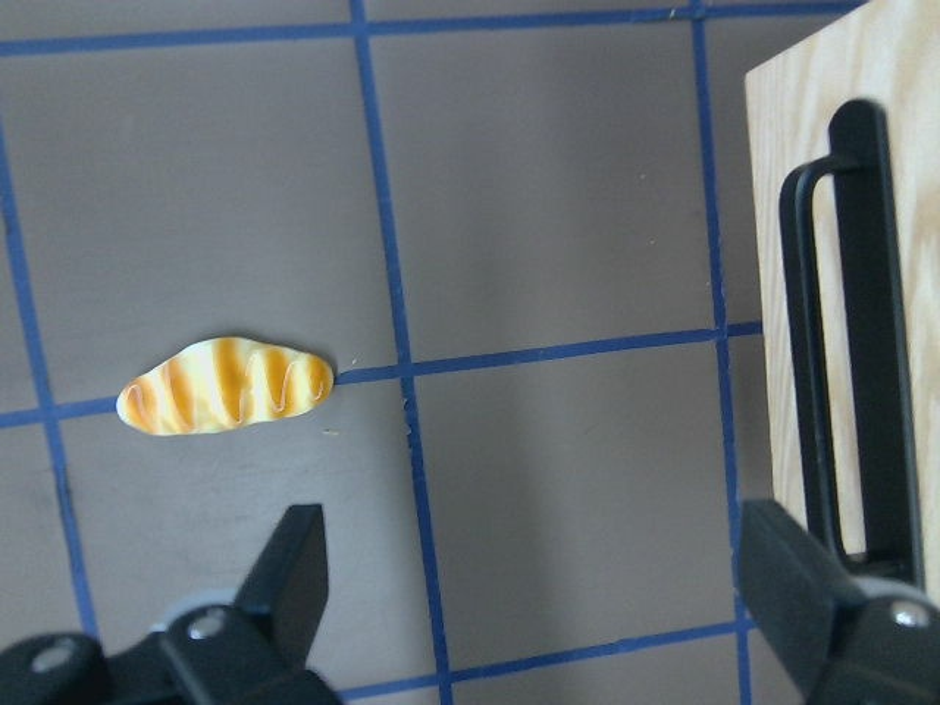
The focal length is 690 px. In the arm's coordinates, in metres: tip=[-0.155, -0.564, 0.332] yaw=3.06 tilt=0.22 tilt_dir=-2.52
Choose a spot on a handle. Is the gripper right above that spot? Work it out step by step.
Handle: pixel (867, 322)
Where the gripper would land: (430, 377)
Error right in the image: about 0.183 m
Error up in the image: about 0.040 m
Image right, in the arm's axes = (cos(yaw), sin(yaw)) = (cos(3.06), sin(3.06)) = (-0.997, 0.082)
Image up, in the arm's axes = (-sin(yaw), cos(yaw)) = (-0.082, -0.997)
Move = error right * image right + error up * image up = 0.183 * (-0.997, 0.082) + 0.040 * (-0.082, -0.997) = (-0.186, -0.025) m
Target = tip + move = (-0.155, -0.564) + (-0.186, -0.025) = (-0.341, -0.589) m
Distance to move = sqrt((-0.186)^2 + (-0.025)^2) = 0.188 m
Lined up (within 0.02 m)? 0.188 >= 0.02, so no
